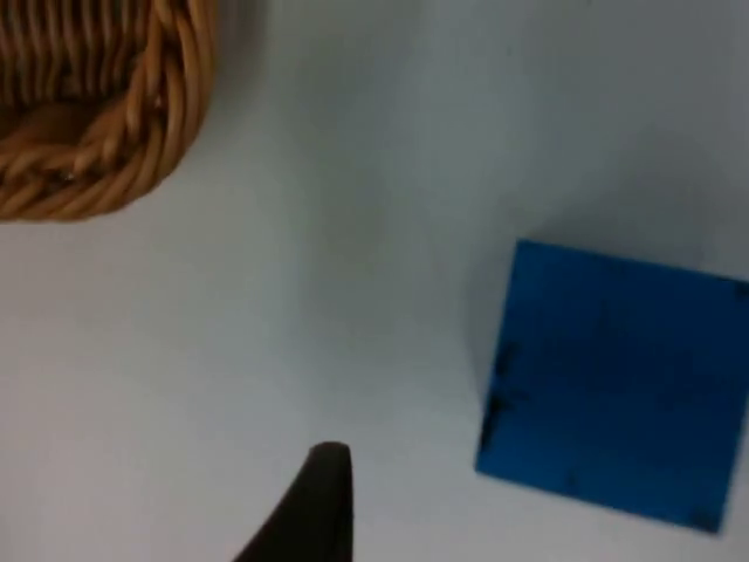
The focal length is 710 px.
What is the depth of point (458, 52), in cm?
19.6
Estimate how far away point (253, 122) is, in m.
0.208
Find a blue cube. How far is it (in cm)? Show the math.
Location: (614, 381)
Opposite edges: (596, 504), (643, 262)
Apparent span = √((643 − 596)² + (504 − 262)²) = 247 px
Real span ≈ 5.0 cm
Distance from the camera = focal length × real span ÷ apparent span = 710 × 5.0 ÷ 247 = 14.4 cm
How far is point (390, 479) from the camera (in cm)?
20.5
